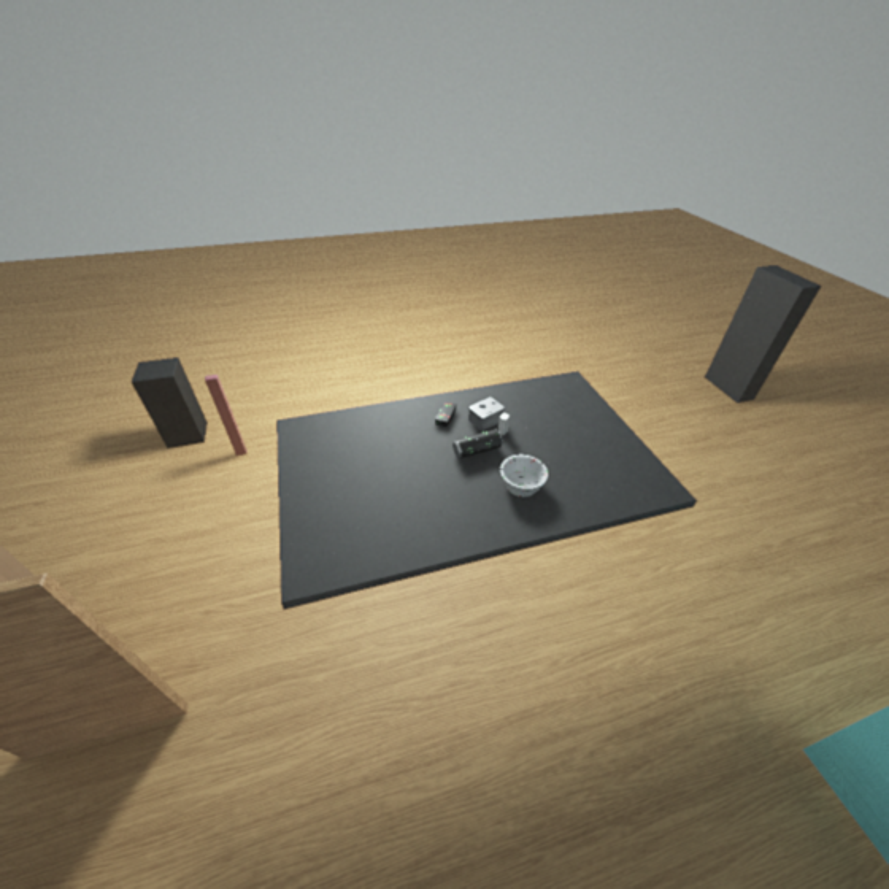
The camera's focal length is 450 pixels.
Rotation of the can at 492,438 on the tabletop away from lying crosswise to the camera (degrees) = 22
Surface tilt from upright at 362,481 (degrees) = 90
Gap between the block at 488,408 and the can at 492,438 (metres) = 0.045
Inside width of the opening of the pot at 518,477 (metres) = 0.110
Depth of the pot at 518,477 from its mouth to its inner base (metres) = 0.041
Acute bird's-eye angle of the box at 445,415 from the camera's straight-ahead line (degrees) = 18
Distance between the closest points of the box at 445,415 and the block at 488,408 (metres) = 0.051
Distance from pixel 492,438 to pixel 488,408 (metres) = 0.130
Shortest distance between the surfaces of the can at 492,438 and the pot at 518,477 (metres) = 0.076
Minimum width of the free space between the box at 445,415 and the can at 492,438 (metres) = 0.099
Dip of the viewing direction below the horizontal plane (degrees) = 42
